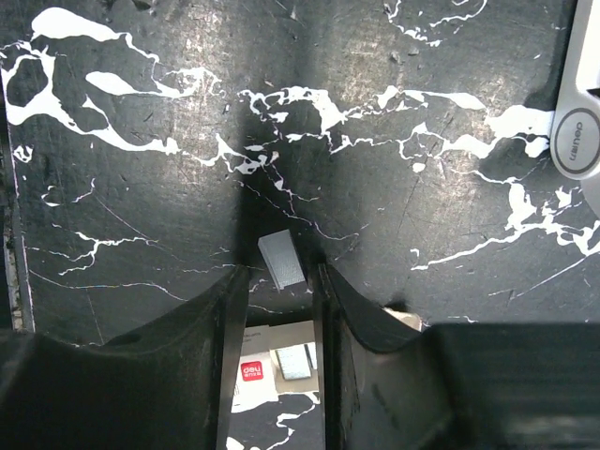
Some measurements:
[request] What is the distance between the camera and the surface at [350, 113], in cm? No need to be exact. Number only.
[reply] 13
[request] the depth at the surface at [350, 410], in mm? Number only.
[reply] 68
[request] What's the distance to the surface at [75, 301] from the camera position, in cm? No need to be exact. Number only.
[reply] 16
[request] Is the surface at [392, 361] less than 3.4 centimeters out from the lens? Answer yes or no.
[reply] No.
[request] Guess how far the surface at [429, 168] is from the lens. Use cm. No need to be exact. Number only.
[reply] 14
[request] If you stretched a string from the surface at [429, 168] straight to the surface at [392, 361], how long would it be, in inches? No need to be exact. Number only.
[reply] 4
